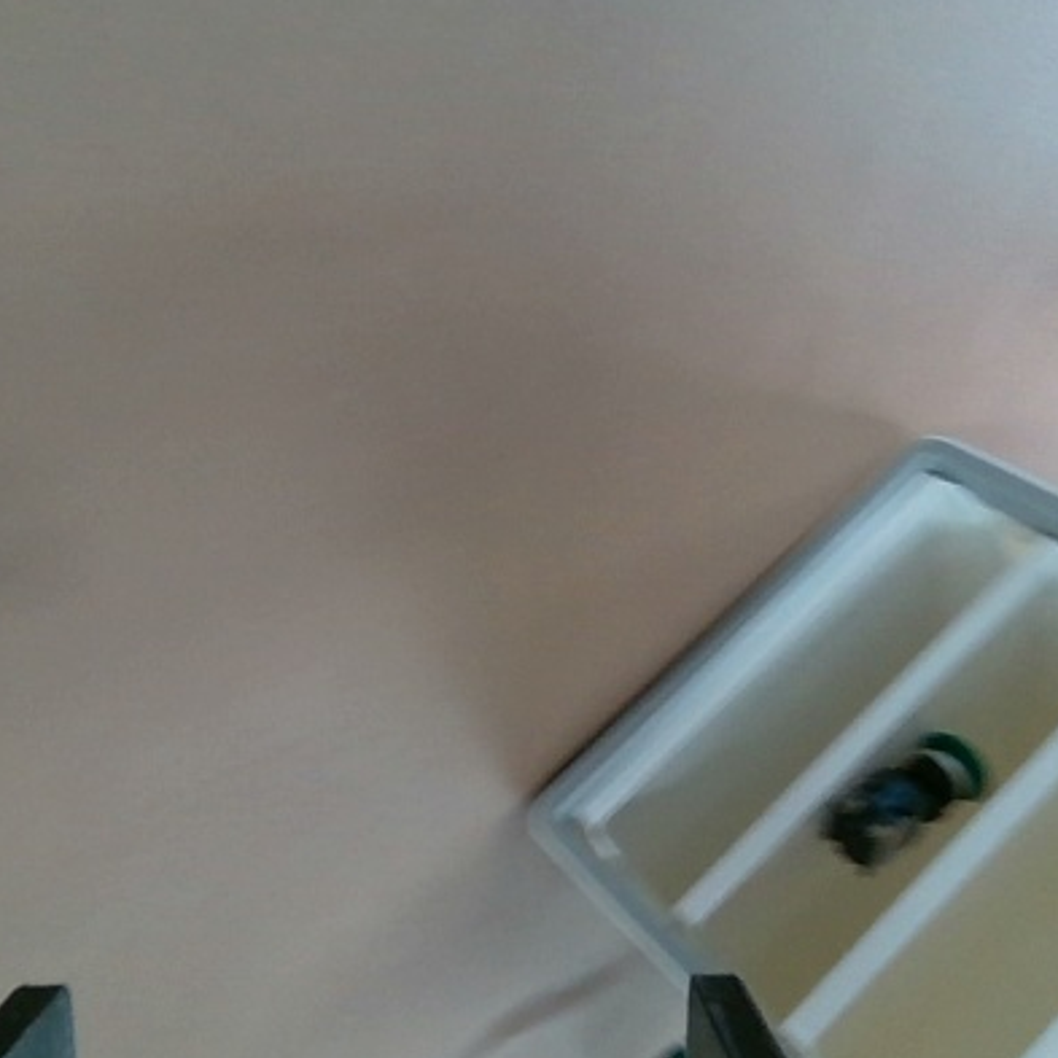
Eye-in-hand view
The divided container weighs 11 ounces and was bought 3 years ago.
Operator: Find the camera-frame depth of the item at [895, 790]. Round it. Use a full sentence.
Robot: The range from the camera to the item at [895, 790] is 50 centimeters.
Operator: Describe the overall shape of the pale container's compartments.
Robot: Long and rectangular
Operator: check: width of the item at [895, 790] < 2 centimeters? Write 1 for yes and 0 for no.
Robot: 0
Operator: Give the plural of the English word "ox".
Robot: Oxen
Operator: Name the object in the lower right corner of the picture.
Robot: A divided tray
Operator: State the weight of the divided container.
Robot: 11 ounces
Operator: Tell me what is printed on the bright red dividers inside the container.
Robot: The dividers are white, not red, and no printing is visible on them.
